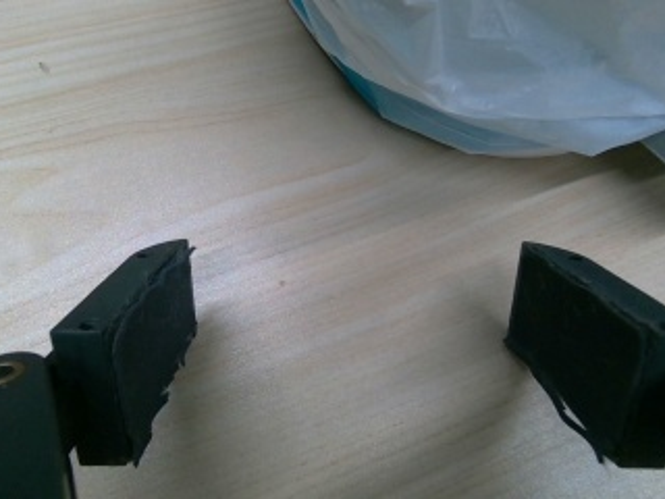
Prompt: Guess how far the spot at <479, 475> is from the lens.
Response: Close to 0.091 m.

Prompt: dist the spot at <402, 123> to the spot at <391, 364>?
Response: Estimated: 0.066 m.

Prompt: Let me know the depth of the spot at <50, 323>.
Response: I'd estimate 0.102 m.

